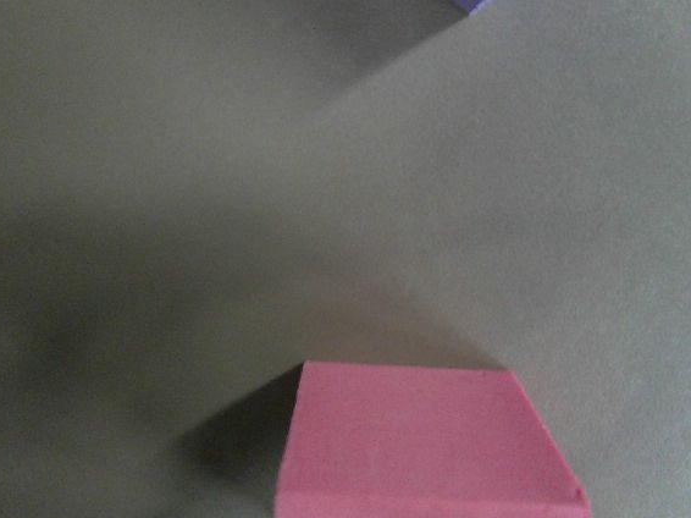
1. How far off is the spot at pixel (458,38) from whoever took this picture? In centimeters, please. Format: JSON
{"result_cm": 14.6}
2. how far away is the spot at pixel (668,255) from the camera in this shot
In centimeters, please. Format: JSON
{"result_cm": 15.7}
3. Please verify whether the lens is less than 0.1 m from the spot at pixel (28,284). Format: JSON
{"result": false}
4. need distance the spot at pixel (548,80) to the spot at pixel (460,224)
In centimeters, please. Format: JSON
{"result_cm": 4.4}
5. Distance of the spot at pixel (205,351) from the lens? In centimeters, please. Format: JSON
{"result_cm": 16.8}
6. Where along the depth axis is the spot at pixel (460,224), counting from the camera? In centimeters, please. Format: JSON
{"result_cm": 15.7}
